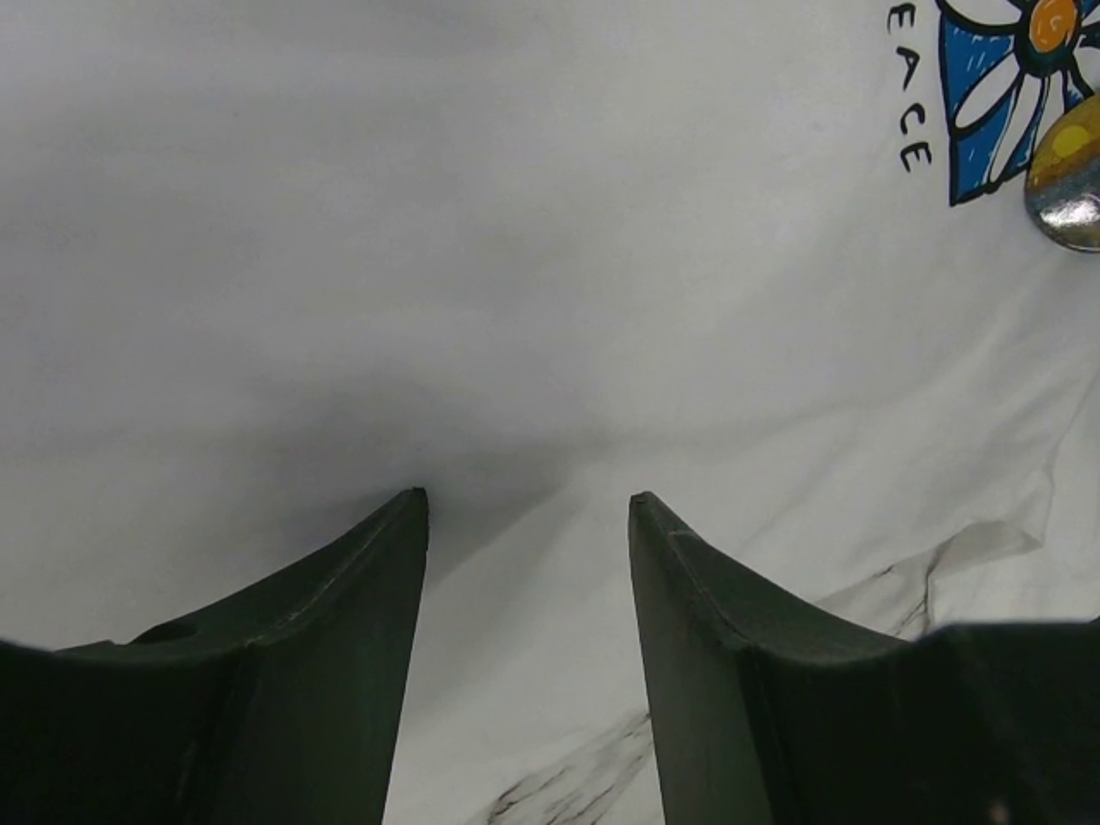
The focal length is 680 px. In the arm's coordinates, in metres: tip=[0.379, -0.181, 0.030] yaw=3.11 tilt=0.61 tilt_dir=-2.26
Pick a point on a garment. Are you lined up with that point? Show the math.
Garment: pixel (537, 262)
Going straight down, the gripper lands at: (507, 482)
Gap right in the image ≈ 0.007 m
Gap up in the image ≈ 0.051 m
Image right, in the arm's axes = (cos(yaw), sin(yaw)) = (cos(3.11), sin(3.11)) = (-1.000, 0.032)
Image up, in the arm's axes = (-sin(yaw), cos(yaw)) = (-0.032, -1.000)
Move = gap right * image right + gap up * image up = 0.007 * (-1.000, 0.032) + 0.051 * (-0.032, -1.000) = (-0.009, -0.051) m
Target = tip + move = (0.379, -0.181) + (-0.009, -0.051) = (0.370, -0.232) m
Length of the move = sqrt((-0.009)^2 + (-0.051)^2) = 0.052 m
Lined up (within 0.02 m)? 0.052 >= 0.02, so no
